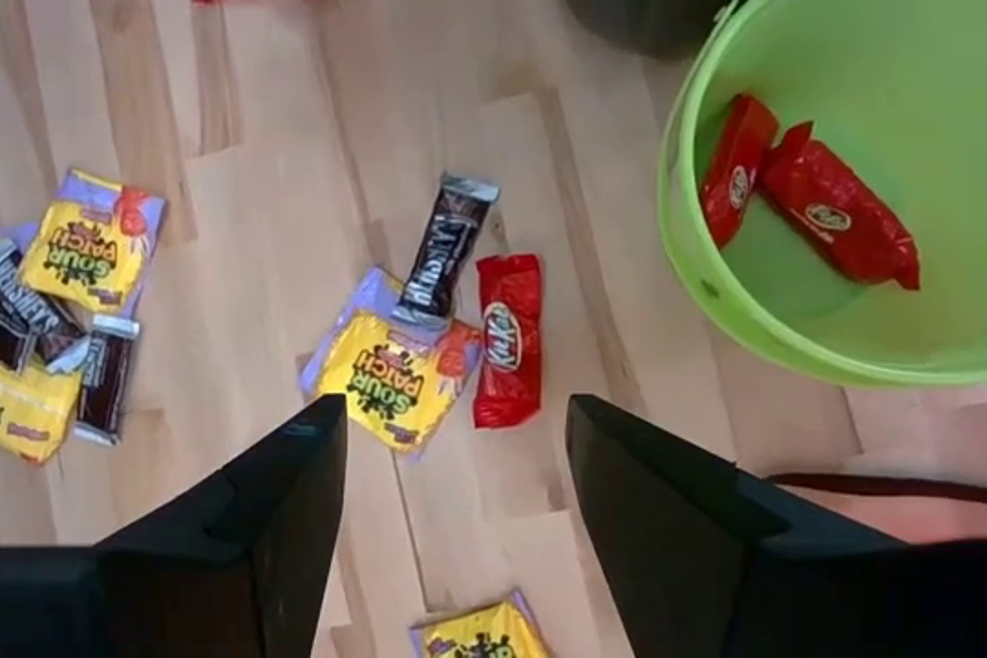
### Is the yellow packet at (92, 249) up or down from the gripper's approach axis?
down

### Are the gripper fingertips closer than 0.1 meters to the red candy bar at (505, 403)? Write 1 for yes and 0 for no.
0

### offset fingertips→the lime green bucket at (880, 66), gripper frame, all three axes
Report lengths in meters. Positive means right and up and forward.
(+0.184, +0.071, +0.175)

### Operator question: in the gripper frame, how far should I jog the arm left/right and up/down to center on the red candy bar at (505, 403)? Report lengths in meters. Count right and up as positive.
(+0.034, -0.087)

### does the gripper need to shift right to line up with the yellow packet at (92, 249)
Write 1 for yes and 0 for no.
0

